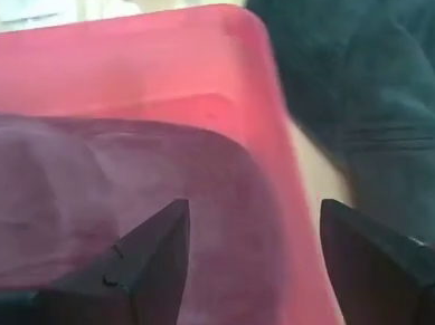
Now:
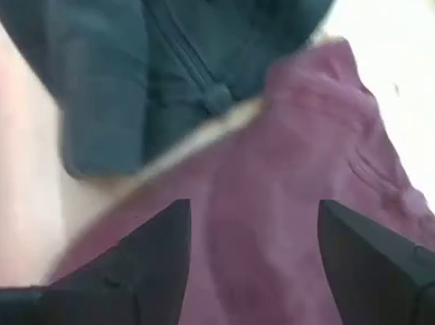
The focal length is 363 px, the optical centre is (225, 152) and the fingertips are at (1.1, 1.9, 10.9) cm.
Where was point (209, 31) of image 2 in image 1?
out of view
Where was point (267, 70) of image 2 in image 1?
out of view
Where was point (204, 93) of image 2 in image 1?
out of view
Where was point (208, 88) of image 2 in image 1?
out of view
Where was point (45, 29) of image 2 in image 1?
[335, 109]
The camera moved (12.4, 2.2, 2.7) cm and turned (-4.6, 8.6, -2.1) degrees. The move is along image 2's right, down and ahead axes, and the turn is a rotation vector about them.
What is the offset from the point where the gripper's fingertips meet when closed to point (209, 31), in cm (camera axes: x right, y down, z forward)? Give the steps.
Same point in image 1: out of view, so can't triangulate
Depth ≈ 21.4 cm
Right of the camera = (x - centre x) * depth / focal length = (209 - 225) * 21.4 / 363 = -0.9 cm
Down from the camera = (y - centre y) * depth / focal length = (31 - 152) * 21.4 / 363 = -7.1 cm
Offset = (right, down, depth) - fingertips = (-0.9, -7.1, 21.4) - (1.1, 1.9, 10.9) = (-2.0, -9.0, 10.5) cm
Would closing now pinch that exact spot? no
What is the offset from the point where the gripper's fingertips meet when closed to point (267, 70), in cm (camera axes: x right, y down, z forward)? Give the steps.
Same point in image 1: out of view, so can't triangulate
Depth ≈ 20.9 cm
Right of the camera = (x - centre x) * depth / focal length = (267 - 225) * 20.9 / 363 = 2.4 cm
Down from the camera = (y - centre y) * depth / focal length = (70 - 152) * 20.9 / 363 = -4.7 cm
Offset = (right, down, depth) - fingertips = (2.4, -4.7, 20.9) - (1.1, 1.9, 10.9) = (1.3, -6.6, 10.0) cm
Would closing now pinch that exact spot? no
